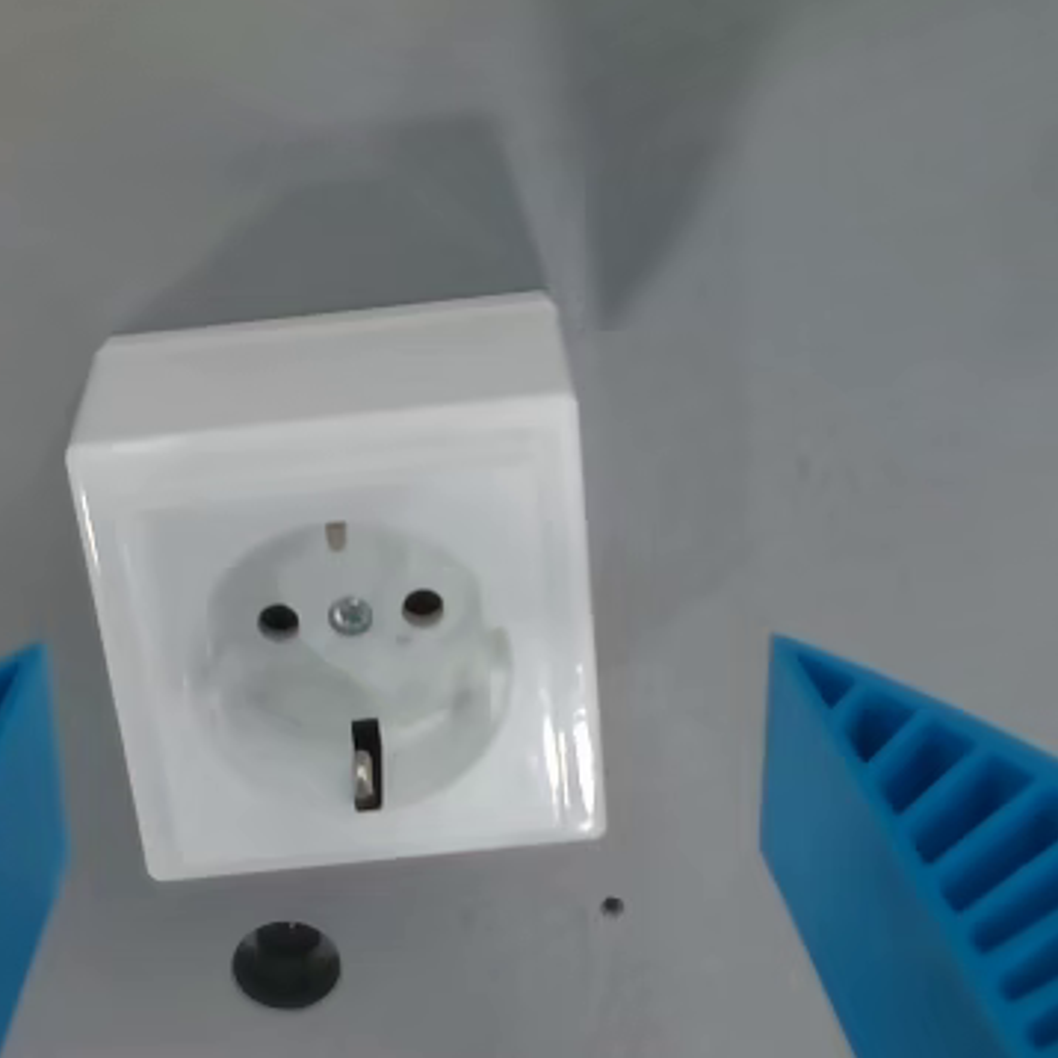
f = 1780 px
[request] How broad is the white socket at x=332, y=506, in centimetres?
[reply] 6.0 centimetres.
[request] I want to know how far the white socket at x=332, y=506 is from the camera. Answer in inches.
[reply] 8.4 inches.
